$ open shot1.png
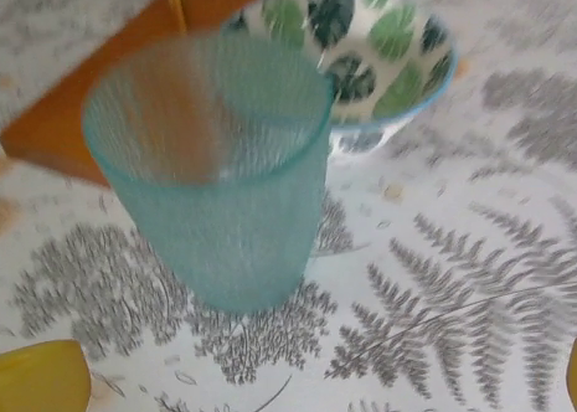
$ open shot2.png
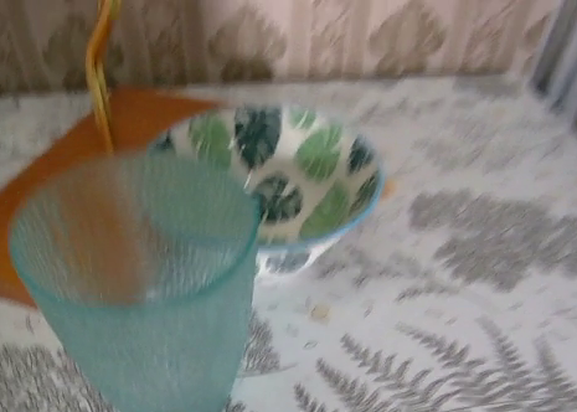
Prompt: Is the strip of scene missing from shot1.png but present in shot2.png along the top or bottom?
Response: top

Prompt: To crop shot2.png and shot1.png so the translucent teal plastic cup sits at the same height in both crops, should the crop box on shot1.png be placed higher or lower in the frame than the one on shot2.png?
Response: higher

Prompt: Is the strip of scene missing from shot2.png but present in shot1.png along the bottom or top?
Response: bottom

